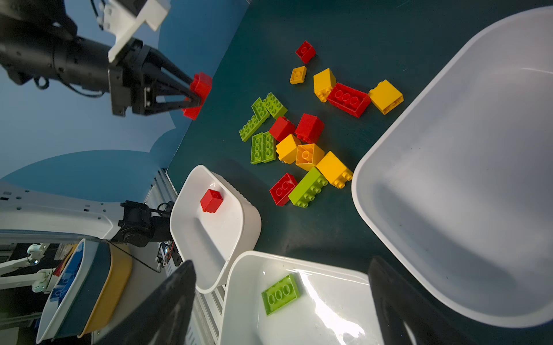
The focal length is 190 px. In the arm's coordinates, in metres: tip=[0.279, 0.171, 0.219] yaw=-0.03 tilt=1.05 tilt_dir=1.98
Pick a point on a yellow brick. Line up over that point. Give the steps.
Yellow brick: pixel (384, 95)
Going straight down, the gripper lands at: (372, 259)
Error right in the picture ≈ 0.061 m
Error up in the picture ≈ 0.205 m
Picture right, in the arm's axes = (cos(yaw), sin(yaw)) = (cos(-0.03), sin(-0.03)) = (1.000, -0.030)
Picture up, in the arm's axes = (-sin(yaw), cos(yaw)) = (0.030, 1.000)
Move = error right × picture right + error up × picture up = 0.061 × (1.000, -0.030) + 0.205 × (0.030, 1.000) = (0.067, 0.203) m
New position = tip + move = (0.279, 0.171) + (0.067, 0.203) = (0.346, 0.374) m
Length of the move = √(0.067² + 0.203²) = 0.214 m
Lined up to begin with (within 0.02 m)? 0.214 ≥ 0.02, so no
